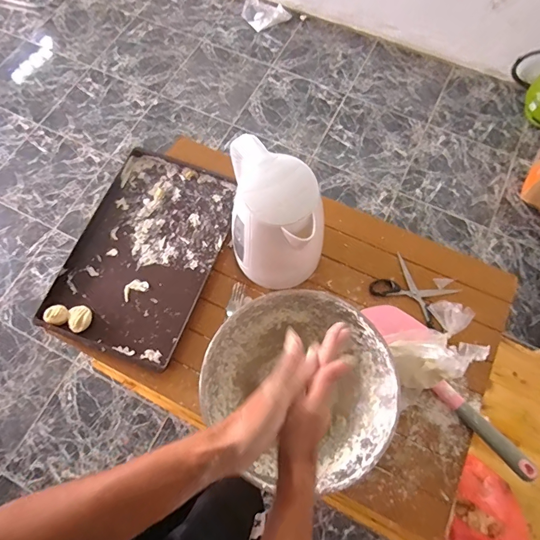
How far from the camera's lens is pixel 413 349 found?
56.7 centimetres

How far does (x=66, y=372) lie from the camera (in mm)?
1367

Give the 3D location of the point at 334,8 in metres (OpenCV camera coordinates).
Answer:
(0.300, -1.210, 1.778)

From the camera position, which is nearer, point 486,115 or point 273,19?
point 486,115

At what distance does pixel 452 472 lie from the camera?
1.858 feet

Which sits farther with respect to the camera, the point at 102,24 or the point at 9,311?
the point at 102,24

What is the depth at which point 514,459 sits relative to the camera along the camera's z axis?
548mm

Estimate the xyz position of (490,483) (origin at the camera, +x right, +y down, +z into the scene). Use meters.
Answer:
(0.519, 0.502, 0.901)

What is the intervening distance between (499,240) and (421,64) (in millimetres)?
912

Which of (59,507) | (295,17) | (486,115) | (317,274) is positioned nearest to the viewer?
(59,507)

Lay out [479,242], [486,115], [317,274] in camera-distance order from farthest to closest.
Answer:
[486,115]
[479,242]
[317,274]

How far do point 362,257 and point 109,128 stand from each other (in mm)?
1491

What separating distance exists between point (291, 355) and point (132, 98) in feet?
5.854

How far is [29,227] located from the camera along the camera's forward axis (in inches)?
61.26

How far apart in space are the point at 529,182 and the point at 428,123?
48.2 cm

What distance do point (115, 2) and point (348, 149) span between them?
1470 millimetres

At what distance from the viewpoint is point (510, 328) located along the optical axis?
4.540 ft

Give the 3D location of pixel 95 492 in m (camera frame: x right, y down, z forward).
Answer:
(-0.155, 0.198, 0.340)

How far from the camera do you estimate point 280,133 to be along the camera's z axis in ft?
5.620

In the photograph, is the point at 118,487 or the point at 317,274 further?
the point at 317,274

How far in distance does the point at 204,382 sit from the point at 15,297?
1.283 meters

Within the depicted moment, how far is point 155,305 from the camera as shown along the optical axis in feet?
2.156

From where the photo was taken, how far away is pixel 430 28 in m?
1.725
